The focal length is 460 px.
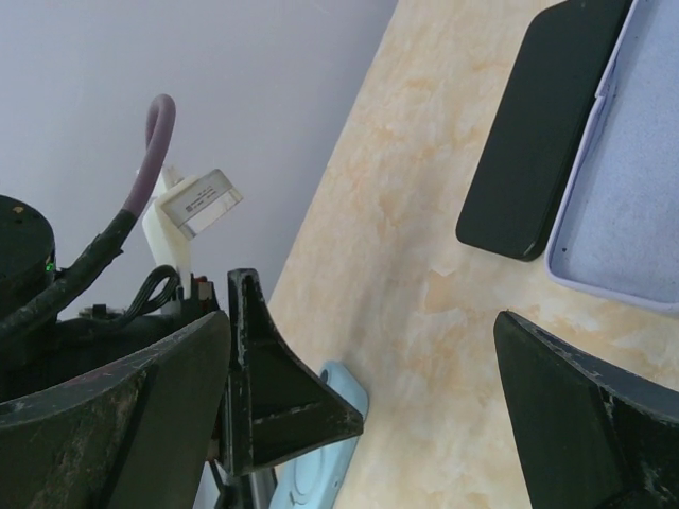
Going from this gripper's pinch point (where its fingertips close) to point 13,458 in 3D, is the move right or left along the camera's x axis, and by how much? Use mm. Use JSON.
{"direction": "left", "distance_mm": 50}

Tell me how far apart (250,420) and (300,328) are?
26.3 cm

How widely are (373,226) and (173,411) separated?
31.1 centimetres

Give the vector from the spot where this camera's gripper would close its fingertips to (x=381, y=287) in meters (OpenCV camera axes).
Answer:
(0.025, 0.005, 0.209)

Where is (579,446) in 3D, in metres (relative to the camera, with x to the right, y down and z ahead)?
(0.048, 0.038, 0.087)

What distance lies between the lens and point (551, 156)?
0.732 ft

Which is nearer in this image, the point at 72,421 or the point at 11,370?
the point at 72,421

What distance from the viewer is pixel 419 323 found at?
0.977 ft

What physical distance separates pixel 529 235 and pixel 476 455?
0.11 meters

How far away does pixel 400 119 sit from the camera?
1.381 feet

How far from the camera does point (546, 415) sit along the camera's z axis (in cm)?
10.3

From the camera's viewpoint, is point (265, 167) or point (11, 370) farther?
point (265, 167)

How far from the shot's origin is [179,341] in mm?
115

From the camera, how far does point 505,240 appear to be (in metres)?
0.24

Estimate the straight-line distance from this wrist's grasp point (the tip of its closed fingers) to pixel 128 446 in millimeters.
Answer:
78

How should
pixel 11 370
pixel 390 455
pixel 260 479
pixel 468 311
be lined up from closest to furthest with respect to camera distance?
pixel 11 370, pixel 468 311, pixel 390 455, pixel 260 479

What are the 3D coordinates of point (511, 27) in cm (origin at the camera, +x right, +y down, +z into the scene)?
(11.8, -15.6, 30.4)

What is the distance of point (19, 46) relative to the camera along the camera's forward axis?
1.657ft

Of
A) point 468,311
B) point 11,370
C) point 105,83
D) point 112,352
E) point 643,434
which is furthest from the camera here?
point 105,83

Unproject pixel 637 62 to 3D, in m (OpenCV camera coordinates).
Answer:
(0.136, -0.088, 0.198)

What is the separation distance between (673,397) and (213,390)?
11.2cm

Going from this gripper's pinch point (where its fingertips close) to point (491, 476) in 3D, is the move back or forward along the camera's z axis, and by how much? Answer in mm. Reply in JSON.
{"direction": "forward", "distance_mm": 59}

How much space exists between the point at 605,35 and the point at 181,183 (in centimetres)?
23.0

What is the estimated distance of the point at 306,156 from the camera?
62.2 cm

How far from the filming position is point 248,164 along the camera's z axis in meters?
0.61

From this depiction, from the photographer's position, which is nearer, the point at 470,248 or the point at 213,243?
the point at 470,248

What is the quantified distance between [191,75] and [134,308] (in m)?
0.40
